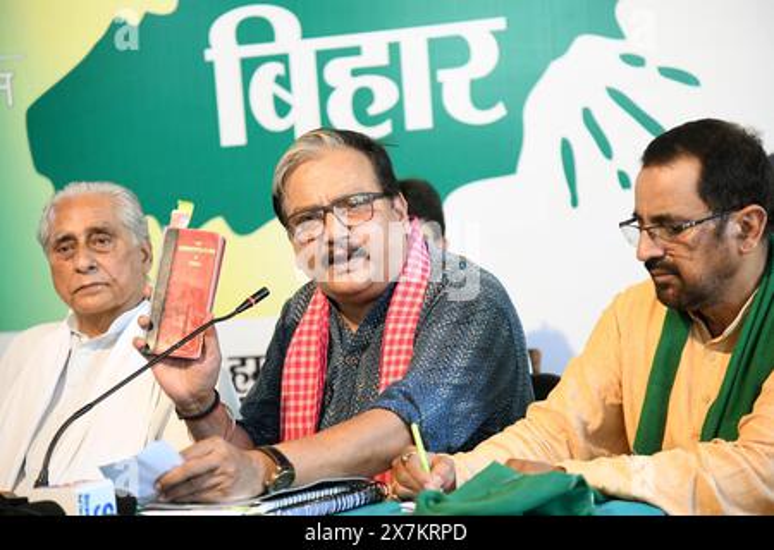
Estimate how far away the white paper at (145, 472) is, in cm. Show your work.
Edge pixels: (115, 489), (181, 457)
Actual size ≈ 13.5 cm
Apparent size = √((181 − 115)² + (489 − 457)²) = 73 px
Focal length ≈ 1200 px
Distance = focal length × actual size ÷ apparent size = 1200 × 13.5 ÷ 73 = 221.9 cm
